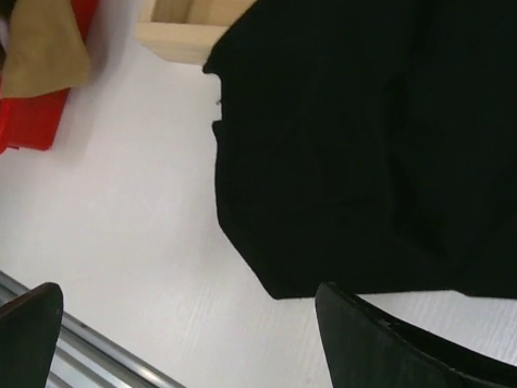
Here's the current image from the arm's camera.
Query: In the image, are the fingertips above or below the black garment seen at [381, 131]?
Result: Below.
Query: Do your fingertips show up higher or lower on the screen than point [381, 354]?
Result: Higher.
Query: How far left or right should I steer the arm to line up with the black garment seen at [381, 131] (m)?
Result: Right by 0.118 m.
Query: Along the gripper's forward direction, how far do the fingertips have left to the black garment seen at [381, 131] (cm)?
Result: 13.8 cm.
